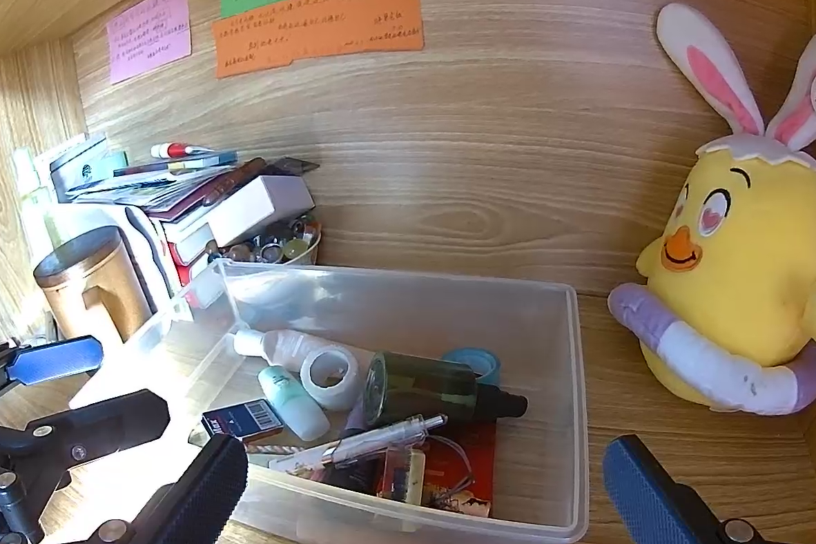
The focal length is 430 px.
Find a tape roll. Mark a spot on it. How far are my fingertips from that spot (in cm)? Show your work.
Where the fingertips would meet: at (427, 438), depth ~ 12.9 cm
Tape roll: at (333, 375), depth ~ 27.3 cm
Forward = object depth - fingertip depth = 27.3 - 12.9 = 14.4 cm
Right of the fingertips ~ -6.0 cm
Down from the fingertips ~ -0.1 cm
Distance = sqrt(forward**2 + right**2 + down**2) = sqrt(14.4**2 + (-6.0)**2 + (-0.1)**2) = 15.6 cm
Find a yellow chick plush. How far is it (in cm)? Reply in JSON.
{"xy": [732, 315], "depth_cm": 18.4}
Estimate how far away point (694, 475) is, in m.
0.21
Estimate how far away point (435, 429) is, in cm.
22.4
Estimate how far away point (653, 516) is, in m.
0.08
